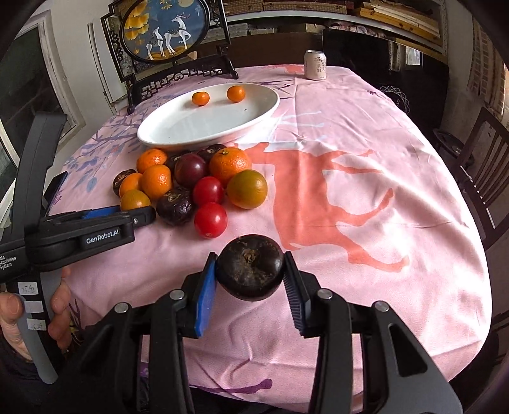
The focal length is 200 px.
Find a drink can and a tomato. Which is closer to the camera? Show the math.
Drink can: pixel (315, 60), depth ≈ 40.5 cm
Tomato: pixel (211, 219), depth ≈ 15.9 cm
Compare the depths: 15.9 < 40.5
Closer: tomato
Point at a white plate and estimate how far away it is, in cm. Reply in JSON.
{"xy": [179, 124], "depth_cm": 32.7}
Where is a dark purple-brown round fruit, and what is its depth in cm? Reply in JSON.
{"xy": [250, 263], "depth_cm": 10.6}
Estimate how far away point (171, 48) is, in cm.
44.5
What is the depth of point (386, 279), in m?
0.119
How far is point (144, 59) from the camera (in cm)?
43.5
